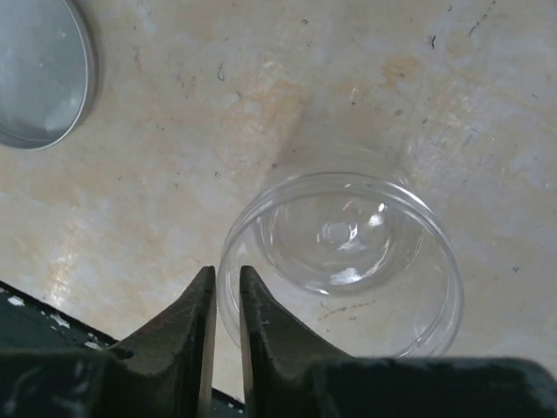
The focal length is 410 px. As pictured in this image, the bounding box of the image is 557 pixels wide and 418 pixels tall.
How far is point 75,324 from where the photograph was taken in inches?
9.80

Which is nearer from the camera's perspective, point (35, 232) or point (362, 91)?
point (362, 91)

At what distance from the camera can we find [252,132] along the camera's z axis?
0.604 feet

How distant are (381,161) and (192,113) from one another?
8.7 cm

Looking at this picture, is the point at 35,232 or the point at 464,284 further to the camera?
the point at 35,232

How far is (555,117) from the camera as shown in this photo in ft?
0.547

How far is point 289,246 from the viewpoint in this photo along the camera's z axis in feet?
0.670

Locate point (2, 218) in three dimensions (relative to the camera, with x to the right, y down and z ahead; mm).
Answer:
(-163, 5, 223)

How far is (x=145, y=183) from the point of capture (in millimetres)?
202

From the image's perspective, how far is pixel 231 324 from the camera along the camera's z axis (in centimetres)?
23.2

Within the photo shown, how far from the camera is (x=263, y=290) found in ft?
0.379

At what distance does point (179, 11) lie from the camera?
0.550 feet

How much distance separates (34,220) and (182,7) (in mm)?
145

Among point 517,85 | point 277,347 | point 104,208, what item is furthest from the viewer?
point 104,208

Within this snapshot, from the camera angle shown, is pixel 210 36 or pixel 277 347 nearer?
pixel 277 347

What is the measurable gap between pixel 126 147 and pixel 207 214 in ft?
0.171

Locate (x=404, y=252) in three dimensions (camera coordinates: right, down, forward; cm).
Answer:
(5.9, 2.1, 19.8)

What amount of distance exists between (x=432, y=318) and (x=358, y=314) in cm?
3.6

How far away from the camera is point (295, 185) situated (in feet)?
0.627

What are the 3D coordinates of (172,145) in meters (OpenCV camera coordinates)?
(-0.051, -0.031, 0.192)

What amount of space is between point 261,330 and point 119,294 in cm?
17.4

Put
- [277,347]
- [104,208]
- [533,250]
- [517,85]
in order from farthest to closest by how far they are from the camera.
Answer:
1. [104,208]
2. [533,250]
3. [517,85]
4. [277,347]

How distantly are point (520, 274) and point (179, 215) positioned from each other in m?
0.163
